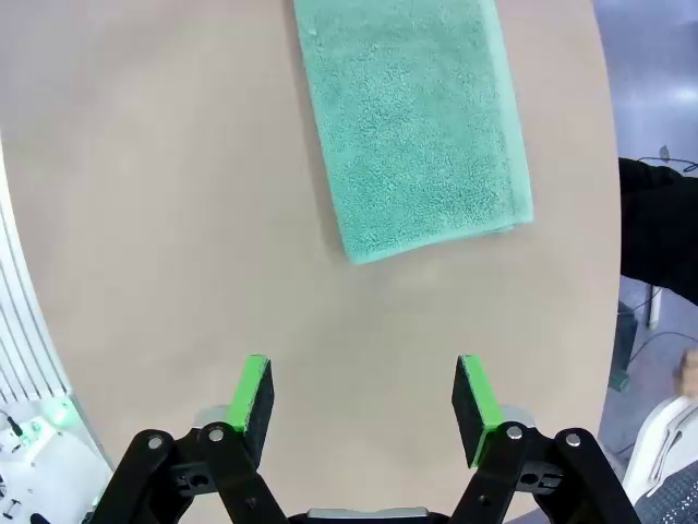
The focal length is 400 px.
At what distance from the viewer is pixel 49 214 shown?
270 mm

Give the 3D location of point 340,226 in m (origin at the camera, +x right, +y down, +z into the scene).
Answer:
(-0.007, -0.036, 0.313)

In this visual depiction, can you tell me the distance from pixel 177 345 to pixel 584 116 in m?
0.441

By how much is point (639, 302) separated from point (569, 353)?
62.88 inches

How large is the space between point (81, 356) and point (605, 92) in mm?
584

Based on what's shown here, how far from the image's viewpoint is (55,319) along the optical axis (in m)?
0.293

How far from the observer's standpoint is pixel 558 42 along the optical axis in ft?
0.986

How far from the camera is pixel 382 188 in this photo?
1.019 ft

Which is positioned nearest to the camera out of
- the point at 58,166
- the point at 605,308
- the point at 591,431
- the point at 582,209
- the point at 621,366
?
the point at 58,166

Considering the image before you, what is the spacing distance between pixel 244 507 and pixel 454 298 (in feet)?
0.982

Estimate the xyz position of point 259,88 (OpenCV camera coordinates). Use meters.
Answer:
(-0.070, -0.140, 0.277)

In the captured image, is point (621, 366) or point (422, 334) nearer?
point (422, 334)

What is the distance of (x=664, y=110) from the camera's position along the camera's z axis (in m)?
1.302

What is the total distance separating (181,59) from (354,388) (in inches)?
12.62

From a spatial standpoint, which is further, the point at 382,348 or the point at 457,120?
the point at 382,348

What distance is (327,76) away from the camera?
28.1cm

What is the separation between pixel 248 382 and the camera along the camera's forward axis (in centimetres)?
12.4

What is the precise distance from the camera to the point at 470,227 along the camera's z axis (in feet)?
1.088

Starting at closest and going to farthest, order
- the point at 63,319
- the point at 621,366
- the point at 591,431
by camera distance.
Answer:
the point at 63,319, the point at 591,431, the point at 621,366

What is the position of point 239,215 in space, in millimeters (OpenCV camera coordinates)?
(-87, -44, 300)

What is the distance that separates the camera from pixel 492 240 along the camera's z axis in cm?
34.0

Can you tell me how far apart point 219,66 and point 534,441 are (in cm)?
30.8

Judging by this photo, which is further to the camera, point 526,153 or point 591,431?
point 591,431
